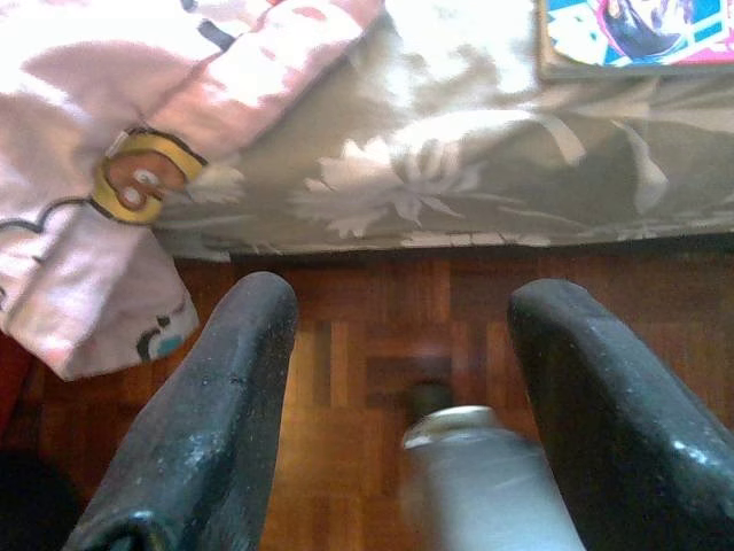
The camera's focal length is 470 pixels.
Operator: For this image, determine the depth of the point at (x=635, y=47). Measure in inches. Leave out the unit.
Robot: 9.4
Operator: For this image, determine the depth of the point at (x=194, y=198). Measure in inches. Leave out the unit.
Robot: 12.8
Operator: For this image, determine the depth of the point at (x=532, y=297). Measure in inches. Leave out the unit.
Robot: 3.7
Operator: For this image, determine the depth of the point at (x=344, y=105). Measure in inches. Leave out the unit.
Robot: 10.9
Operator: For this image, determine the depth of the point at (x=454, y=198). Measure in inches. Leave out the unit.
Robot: 12.9
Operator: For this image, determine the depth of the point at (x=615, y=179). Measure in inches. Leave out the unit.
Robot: 11.6
